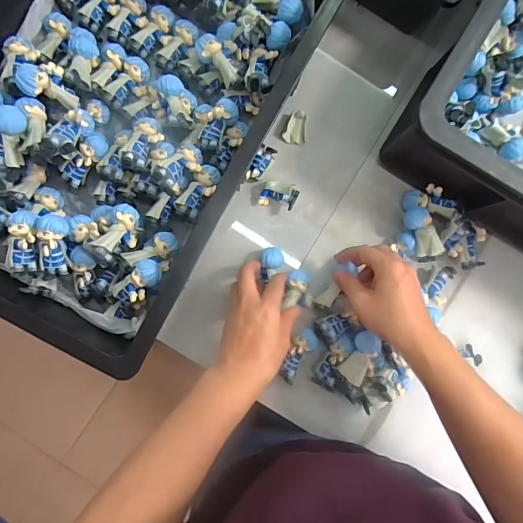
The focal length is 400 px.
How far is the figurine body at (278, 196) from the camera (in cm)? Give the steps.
Edges: (260, 191), (297, 199)
Physical size ≈ 4.3 cm
Size in pixels = √((297 − 260)² + (199 − 191)²) = 38 px
Distance from the camera = focal length × physical size ÷ size in pixels = 400 × 4.3 ÷ 38 = 45.3 cm
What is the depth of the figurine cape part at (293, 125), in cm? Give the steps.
Edges: (294, 111), (294, 144)
Physical size ≈ 3.9 cm
Size in pixels = 144 − 111 = 33 px
Distance from the camera = focal length × physical size ÷ size in pixels = 400 × 3.9 ÷ 33 = 47.3 cm
